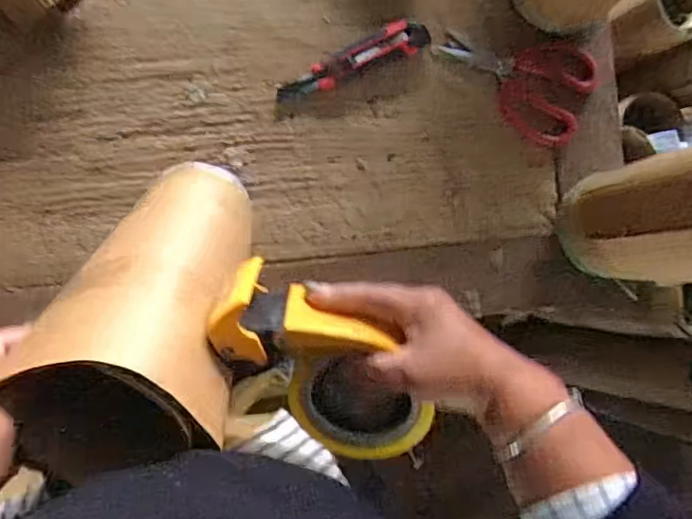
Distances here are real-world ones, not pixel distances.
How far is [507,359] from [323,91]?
38.7cm

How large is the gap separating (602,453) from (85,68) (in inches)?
23.74

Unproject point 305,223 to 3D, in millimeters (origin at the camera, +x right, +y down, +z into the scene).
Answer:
(-47, -41, 637)

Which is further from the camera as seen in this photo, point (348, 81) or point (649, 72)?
point (649, 72)

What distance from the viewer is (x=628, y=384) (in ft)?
3.482

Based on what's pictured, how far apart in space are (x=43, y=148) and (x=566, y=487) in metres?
0.594

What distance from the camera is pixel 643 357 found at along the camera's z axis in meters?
1.015

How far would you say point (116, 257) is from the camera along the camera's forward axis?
0.401m

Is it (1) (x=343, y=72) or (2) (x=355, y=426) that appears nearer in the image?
(2) (x=355, y=426)

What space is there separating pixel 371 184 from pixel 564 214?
0.227 metres

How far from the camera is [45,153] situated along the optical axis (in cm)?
60.0

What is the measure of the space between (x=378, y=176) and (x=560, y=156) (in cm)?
21.0

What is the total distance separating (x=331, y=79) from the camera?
61.8 centimetres

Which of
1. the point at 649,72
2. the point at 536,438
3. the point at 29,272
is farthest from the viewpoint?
the point at 649,72

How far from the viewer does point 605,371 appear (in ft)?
3.609

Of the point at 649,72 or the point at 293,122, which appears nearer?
the point at 293,122

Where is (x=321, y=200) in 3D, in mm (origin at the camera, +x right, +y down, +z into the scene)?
(-28, -69, 638)

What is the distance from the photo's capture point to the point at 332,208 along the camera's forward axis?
0.641m

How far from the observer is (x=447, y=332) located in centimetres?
36.5

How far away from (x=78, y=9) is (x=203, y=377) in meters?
0.463

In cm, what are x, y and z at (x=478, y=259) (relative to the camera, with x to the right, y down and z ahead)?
(15.1, -0.1, 63.5)

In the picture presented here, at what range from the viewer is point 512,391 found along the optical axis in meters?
0.351

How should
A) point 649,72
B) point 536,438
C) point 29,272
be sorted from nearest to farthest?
1. point 536,438
2. point 29,272
3. point 649,72
